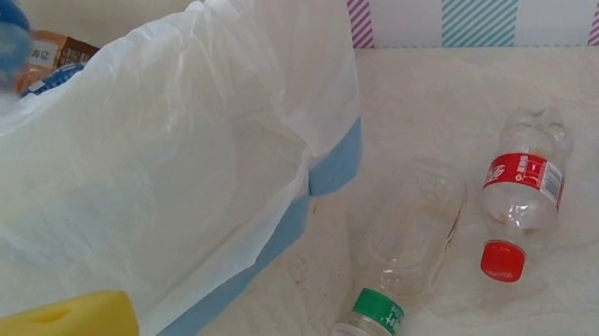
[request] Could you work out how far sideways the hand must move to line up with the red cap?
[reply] 4.0in to the right
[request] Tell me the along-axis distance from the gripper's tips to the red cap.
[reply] about 8.0in
